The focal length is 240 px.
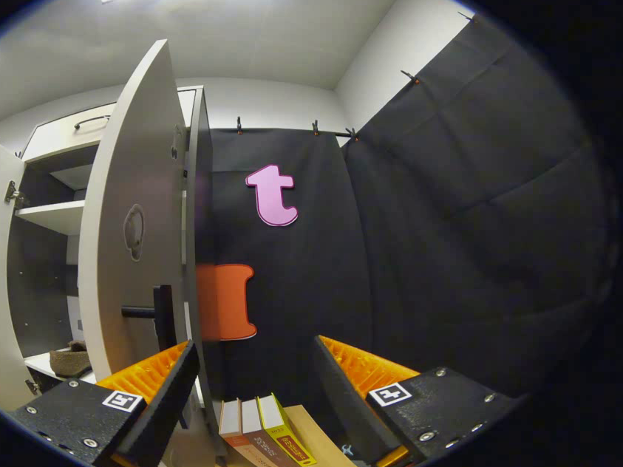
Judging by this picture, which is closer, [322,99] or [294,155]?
[294,155]

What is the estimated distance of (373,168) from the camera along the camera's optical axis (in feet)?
3.283

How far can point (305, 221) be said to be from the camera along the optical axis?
870 millimetres

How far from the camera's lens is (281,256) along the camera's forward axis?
800mm

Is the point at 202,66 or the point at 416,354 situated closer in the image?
the point at 416,354

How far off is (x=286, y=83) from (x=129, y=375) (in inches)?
92.66

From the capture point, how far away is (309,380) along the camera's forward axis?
715 millimetres

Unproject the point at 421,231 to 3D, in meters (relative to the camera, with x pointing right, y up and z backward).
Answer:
(0.406, 0.006, -0.789)

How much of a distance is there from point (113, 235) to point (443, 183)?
87.6 centimetres

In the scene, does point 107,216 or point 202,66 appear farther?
point 202,66

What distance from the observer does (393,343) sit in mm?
776

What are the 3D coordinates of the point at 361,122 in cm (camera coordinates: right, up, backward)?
(43.6, 95.0, -160.9)

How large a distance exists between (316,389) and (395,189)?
0.919m

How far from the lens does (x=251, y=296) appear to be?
2.383 ft

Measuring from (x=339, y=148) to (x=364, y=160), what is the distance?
0.134 metres

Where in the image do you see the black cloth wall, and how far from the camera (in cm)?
[441, 253], 71.2 cm

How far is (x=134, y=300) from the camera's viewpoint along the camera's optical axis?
142 millimetres

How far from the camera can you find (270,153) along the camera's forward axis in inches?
35.95
